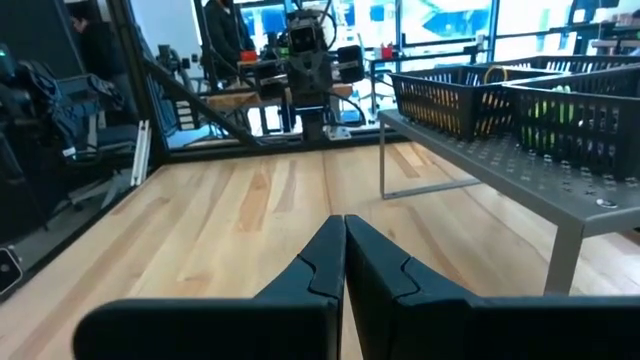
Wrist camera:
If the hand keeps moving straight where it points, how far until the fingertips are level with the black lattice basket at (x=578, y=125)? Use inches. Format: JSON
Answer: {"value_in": 5.2}
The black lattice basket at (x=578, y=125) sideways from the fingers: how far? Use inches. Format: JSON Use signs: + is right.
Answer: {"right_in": 6.8}
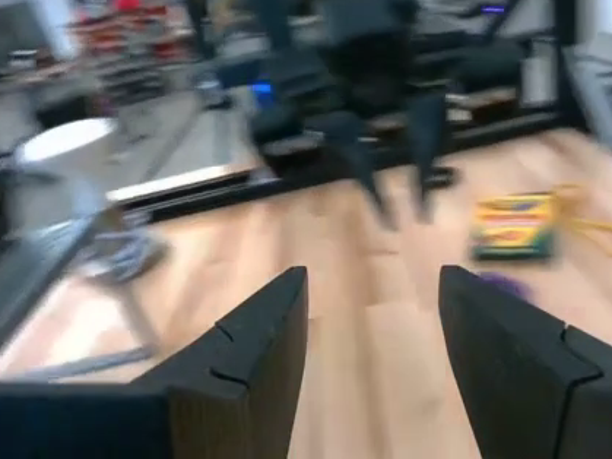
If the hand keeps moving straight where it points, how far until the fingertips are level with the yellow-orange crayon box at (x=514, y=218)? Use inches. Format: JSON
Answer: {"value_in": 13.0}
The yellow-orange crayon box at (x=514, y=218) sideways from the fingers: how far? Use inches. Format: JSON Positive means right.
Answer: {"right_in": 6.5}
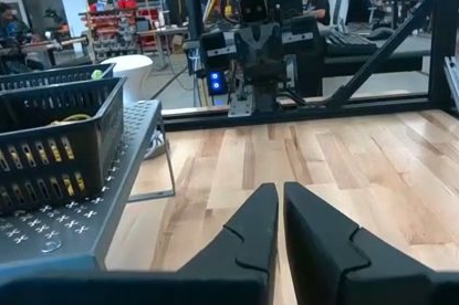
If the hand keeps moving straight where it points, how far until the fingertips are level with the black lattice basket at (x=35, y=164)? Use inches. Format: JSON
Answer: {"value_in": 3.8}
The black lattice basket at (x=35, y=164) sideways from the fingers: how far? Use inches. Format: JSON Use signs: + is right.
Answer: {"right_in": -5.4}
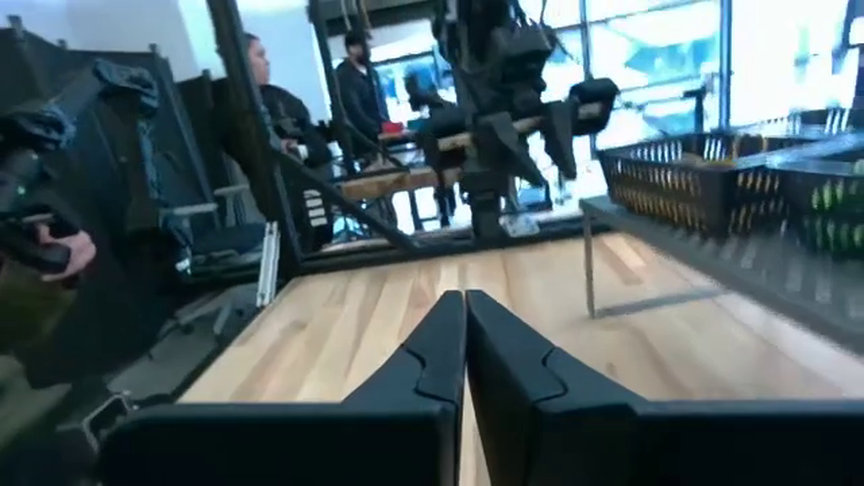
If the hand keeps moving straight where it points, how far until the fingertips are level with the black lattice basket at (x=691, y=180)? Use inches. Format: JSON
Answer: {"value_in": 7.6}
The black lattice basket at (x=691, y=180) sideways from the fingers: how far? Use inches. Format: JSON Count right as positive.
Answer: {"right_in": 6.5}
